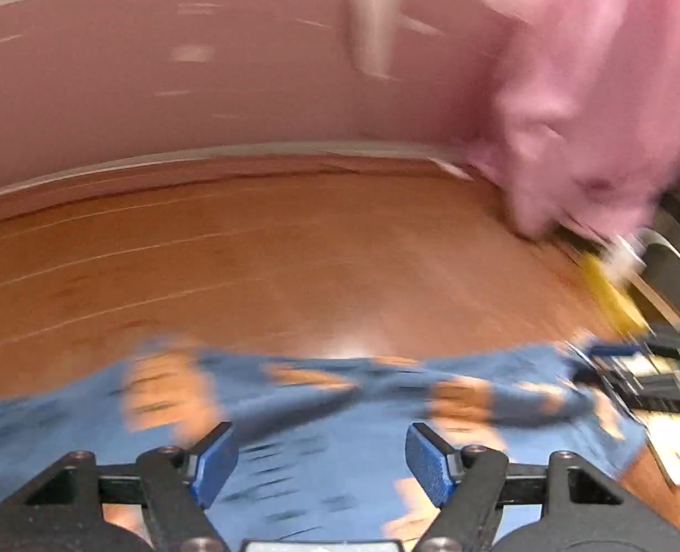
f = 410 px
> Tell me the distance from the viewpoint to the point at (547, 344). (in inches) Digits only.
14.4
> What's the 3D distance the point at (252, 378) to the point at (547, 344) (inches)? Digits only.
11.4
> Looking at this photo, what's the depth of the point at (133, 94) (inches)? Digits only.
15.6
